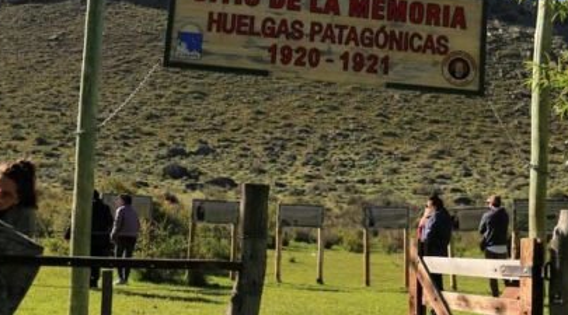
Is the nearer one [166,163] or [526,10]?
[166,163]

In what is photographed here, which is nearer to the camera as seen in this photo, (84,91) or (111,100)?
(84,91)

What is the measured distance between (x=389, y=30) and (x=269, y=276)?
472 inches

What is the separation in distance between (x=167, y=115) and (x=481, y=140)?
17294 millimetres

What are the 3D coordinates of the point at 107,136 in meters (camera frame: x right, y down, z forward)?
(-8.88, -1.05, 47.39)

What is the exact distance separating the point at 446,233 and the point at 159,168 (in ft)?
99.4

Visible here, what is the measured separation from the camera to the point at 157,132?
48379 mm

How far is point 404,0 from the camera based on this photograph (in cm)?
868

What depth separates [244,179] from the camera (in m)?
42.1

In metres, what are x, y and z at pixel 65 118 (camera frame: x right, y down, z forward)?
(-11.40, -2.04, 49.32)

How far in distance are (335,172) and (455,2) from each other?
119ft

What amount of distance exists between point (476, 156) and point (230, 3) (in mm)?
40992

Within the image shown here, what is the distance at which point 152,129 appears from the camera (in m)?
48.8

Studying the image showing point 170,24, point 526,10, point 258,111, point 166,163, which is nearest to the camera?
point 170,24

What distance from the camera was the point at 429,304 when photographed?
6015 mm

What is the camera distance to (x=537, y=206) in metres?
9.02

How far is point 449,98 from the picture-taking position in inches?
2155

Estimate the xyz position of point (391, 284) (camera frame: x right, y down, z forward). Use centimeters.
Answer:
(223, 264, 1885)

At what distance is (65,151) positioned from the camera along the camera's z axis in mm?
44926

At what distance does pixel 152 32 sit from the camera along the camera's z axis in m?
61.0

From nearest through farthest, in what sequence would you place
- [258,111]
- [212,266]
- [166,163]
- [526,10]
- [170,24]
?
[212,266] < [170,24] < [166,163] < [258,111] < [526,10]

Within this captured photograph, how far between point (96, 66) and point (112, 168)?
3366cm

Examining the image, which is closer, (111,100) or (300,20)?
(300,20)
